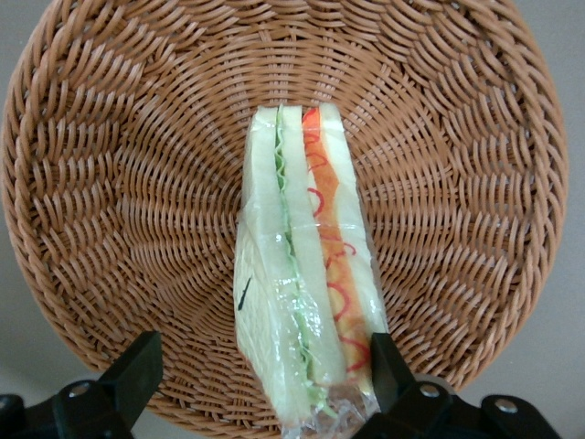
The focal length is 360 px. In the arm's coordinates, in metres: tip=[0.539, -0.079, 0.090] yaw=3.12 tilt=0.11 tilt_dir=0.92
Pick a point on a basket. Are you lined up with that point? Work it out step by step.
Basket: pixel (137, 183)
Spot straight below the gripper: (268, 337)
Gap right in the image: about -0.092 m
Gap up in the image: about 0.061 m
Image right, in the arm's axes = (cos(yaw), sin(yaw)) = (cos(3.12), sin(3.12)) = (-1.000, 0.022)
Image up, in the arm's axes = (-sin(yaw), cos(yaw)) = (-0.022, -1.000)
Move = gap right * image right + gap up * image up = -0.092 * (-1.000, 0.022) + 0.061 * (-0.022, -1.000) = (0.091, -0.063) m
Target = tip + move = (0.539, -0.079) + (0.091, -0.063) = (0.630, -0.142) m
Distance to move = sqrt(0.091^2 + (-0.063)^2) = 0.111 m
Lined up (within 0.02 m)? 0.111 >= 0.02, so no
